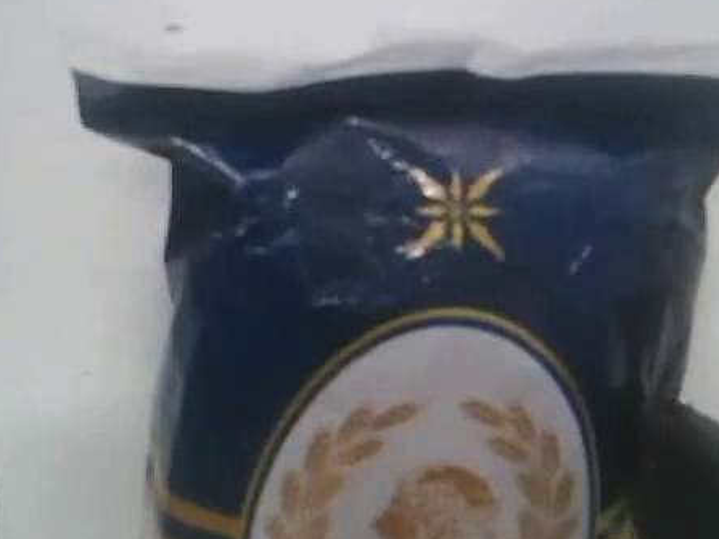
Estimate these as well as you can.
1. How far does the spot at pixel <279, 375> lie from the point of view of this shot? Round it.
Roughly 10 cm
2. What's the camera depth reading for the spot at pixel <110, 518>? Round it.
Roughly 13 cm
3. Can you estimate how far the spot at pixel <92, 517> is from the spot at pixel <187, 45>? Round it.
Roughly 8 cm
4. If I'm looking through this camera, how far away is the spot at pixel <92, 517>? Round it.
Roughly 13 cm
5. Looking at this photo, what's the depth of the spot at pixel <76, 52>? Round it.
Roughly 12 cm
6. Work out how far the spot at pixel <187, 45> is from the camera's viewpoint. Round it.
Roughly 12 cm
